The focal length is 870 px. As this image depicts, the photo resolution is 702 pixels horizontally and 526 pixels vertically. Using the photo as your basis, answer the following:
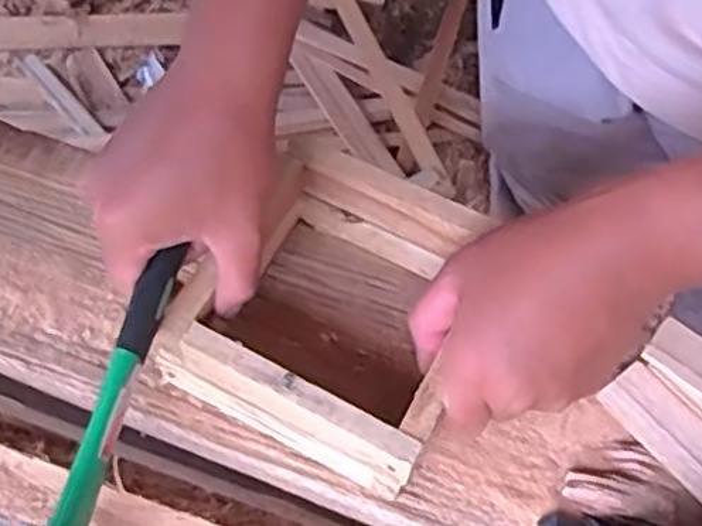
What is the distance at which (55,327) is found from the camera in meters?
0.524

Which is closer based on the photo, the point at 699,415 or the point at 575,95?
the point at 699,415

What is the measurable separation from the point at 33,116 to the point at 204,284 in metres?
1.034

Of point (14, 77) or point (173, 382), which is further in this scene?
point (14, 77)

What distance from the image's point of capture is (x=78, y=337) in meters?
0.523

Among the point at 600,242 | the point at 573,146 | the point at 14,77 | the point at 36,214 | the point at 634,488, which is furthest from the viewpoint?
the point at 14,77

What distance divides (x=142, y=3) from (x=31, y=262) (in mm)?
1102

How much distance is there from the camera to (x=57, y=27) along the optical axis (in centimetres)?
147.8

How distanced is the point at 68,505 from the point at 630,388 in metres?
0.301

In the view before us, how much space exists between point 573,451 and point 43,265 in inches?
13.40

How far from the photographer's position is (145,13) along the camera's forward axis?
59.78 inches

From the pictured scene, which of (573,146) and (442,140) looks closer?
(573,146)

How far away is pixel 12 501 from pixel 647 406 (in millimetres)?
351

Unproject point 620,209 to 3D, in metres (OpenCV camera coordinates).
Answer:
(0.124, -0.024, 0.403)

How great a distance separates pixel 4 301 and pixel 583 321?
0.343m

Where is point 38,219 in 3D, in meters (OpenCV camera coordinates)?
(-0.203, -0.028, 0.557)

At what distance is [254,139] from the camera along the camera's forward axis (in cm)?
42.5

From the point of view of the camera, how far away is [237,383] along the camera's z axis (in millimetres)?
458

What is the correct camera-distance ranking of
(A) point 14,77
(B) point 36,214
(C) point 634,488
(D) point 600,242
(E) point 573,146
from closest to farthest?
(D) point 600,242, (C) point 634,488, (B) point 36,214, (E) point 573,146, (A) point 14,77

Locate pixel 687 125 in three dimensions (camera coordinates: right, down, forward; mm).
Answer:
(197, -81, 514)

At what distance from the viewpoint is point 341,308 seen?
0.537m

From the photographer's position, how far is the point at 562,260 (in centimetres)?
41.4

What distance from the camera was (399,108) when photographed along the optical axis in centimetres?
139.6
